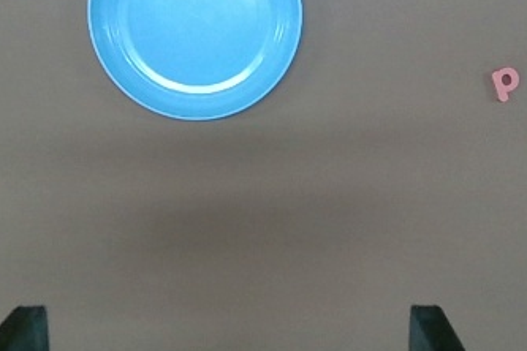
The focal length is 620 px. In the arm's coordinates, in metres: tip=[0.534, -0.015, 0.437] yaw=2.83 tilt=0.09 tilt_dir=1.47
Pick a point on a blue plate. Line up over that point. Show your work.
Blue plate: at (195, 5)
Spot straight below the gripper: (249, 71)
Error right in the image ~ -0.050 m
Error up in the image ~ 0.064 m
Image right, in the arm's axes = (cos(yaw), sin(yaw)) = (cos(2.83), sin(2.83)) = (-0.952, 0.307)
Image up, in the arm's axes = (-sin(yaw), cos(yaw)) = (-0.307, -0.952)
Move = error right * image right + error up * image up = -0.050 * (-0.952, 0.307) + 0.064 * (-0.307, -0.952) = (0.028, -0.076) m
Goal = tip + move = (0.534, -0.015) + (0.028, -0.076) = (0.562, -0.091) m
Distance to move = sqrt(0.028**2 + (-0.076)**2) = 0.081 m
Lined up before moving (within 0.02 m)? 0.081 >= 0.02, so no
